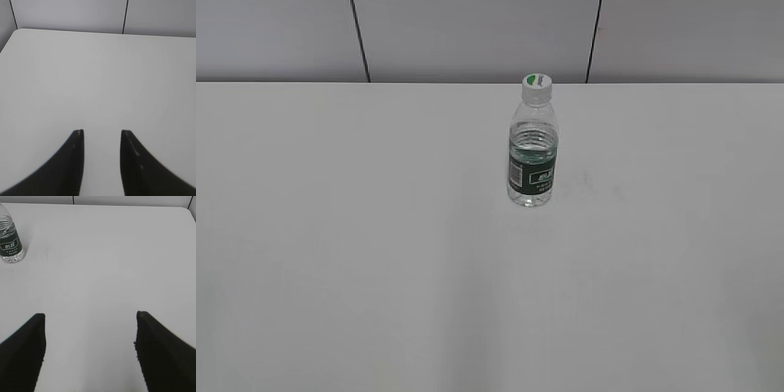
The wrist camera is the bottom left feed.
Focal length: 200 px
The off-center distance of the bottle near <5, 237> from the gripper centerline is 179 millimeters to the left.
